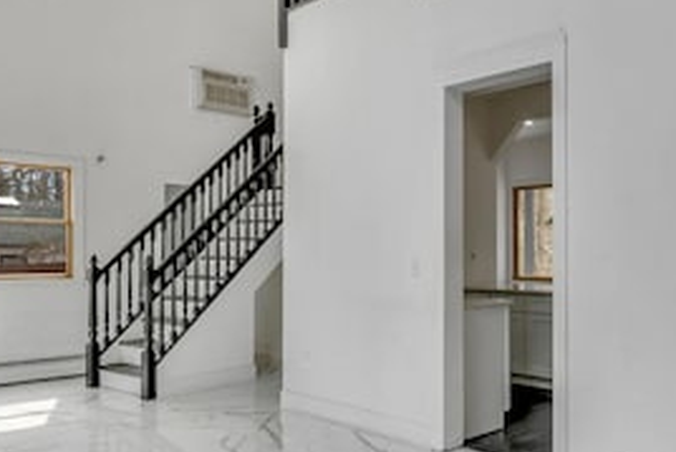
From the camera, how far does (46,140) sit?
6.84m

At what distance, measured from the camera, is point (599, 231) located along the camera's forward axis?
3.10 meters

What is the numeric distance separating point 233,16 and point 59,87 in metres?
2.19

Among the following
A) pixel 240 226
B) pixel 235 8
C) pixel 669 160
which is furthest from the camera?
pixel 235 8

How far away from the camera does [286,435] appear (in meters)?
4.50

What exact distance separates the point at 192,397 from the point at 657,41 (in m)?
4.52

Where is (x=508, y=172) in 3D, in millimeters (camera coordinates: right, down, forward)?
(2029, -618, 7630)

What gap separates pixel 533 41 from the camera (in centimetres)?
346

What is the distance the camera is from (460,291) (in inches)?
158

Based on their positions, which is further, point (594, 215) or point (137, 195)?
point (137, 195)

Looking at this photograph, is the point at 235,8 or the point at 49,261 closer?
the point at 49,261

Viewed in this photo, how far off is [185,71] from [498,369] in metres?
5.02

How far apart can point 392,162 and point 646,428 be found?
7.42 feet

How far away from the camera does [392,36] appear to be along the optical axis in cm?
439

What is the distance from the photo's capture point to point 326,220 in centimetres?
489

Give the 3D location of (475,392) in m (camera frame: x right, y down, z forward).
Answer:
(0.92, 1.09, 4.26)

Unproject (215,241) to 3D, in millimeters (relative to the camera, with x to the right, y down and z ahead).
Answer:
(-1116, 155, 6822)

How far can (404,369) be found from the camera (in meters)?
4.24

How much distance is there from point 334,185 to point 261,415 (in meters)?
1.79

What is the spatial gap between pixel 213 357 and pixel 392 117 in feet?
9.73

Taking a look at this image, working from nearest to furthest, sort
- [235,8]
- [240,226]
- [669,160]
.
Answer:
[669,160], [240,226], [235,8]

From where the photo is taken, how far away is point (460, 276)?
4.01m

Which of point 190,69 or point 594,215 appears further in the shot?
point 190,69
